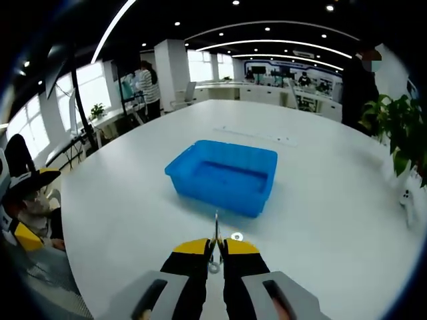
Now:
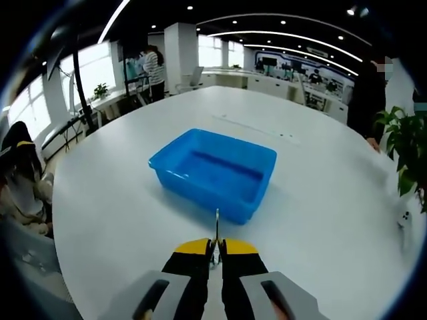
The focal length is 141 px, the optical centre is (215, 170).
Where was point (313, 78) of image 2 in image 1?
[302, 81]
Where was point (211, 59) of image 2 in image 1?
[201, 73]
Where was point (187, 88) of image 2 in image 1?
[182, 104]
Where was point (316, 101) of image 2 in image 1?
[308, 103]
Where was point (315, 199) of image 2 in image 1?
[317, 190]
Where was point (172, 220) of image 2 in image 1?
[190, 222]
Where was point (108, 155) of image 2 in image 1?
[116, 170]
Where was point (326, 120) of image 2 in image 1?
[320, 120]
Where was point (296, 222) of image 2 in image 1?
[303, 211]
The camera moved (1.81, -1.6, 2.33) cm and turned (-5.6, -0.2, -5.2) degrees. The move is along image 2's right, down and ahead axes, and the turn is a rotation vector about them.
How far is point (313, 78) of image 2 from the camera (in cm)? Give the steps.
Match in image 1: (302, 81)
Lens distortion: too large to triangulate
Estimated depth ≈ 302.3 cm
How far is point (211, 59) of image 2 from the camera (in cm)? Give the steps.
Match in image 1: (201, 73)
Lens distortion: too large to triangulate
Estimated depth ≈ 405.0 cm
